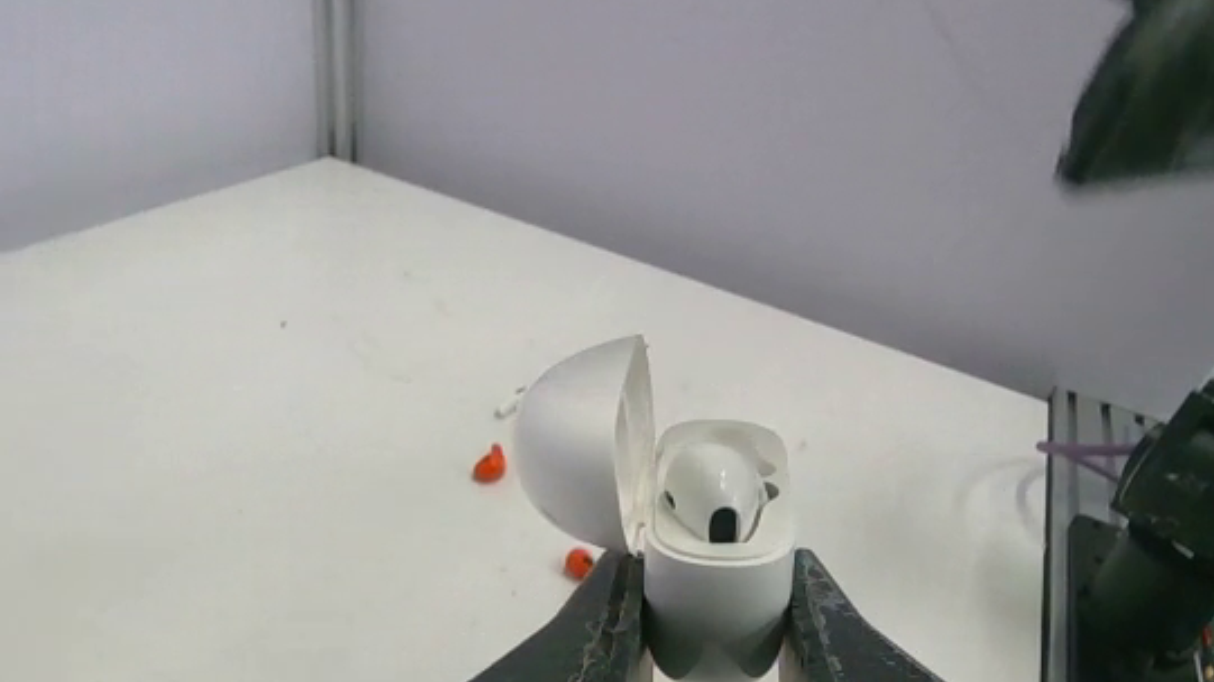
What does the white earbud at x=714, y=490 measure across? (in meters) about 0.014 m
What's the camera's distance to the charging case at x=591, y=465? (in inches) about 4.5 in
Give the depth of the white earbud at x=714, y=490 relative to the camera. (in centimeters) about 12.1 cm
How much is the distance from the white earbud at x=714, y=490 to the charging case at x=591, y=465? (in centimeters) about 1.7 cm
